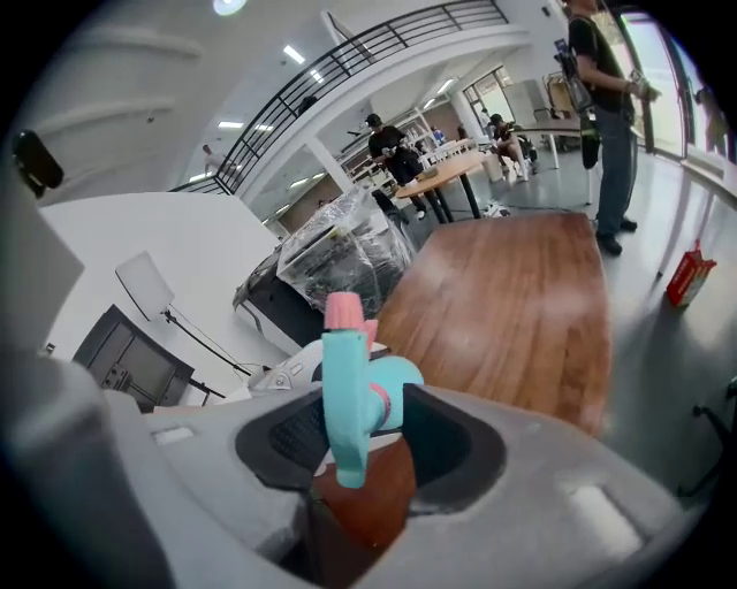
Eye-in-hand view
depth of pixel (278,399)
Looks like 0.068 m.
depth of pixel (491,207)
Looks like 1.790 m.
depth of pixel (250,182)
Looks like 2.859 m.
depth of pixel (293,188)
Looks like 3.897 m.
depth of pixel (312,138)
Looks like 2.436 m.
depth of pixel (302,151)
Looks like 2.731 m.
